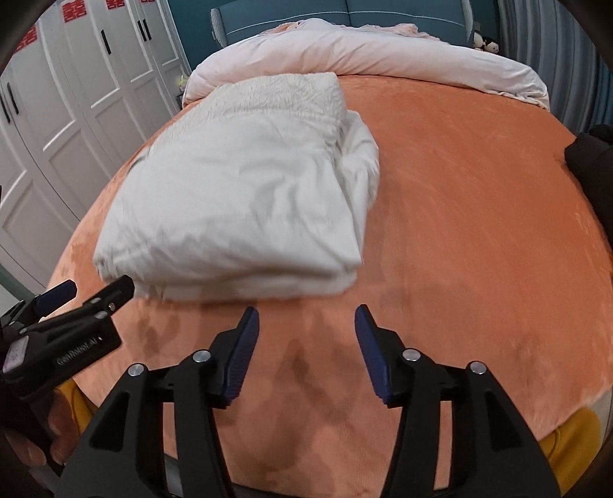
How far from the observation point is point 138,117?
44.55 inches

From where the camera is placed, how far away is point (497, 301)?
0.170 metres

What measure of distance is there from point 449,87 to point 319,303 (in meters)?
0.877

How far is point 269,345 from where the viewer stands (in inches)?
7.58

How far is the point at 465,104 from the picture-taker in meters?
0.460

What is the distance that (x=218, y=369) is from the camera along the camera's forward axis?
0.225 feet

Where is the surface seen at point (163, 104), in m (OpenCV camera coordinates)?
(-1.103, -1.133, 1.329)

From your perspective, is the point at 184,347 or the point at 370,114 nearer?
the point at 184,347

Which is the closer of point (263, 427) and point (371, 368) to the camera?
point (371, 368)

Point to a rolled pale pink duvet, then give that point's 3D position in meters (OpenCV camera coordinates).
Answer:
(364, 57), at (0.217, -0.696, 0.623)

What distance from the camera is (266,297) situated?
0.215 m

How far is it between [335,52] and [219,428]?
103.1cm

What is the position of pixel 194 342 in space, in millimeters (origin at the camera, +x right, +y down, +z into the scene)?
(-108, 92, 202)

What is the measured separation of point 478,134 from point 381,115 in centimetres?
21.9

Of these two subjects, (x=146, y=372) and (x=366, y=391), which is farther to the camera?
(x=366, y=391)

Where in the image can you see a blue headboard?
[345, 15]

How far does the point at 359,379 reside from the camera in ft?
0.534

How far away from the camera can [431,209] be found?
0.252 meters

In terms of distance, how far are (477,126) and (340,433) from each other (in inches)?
23.61
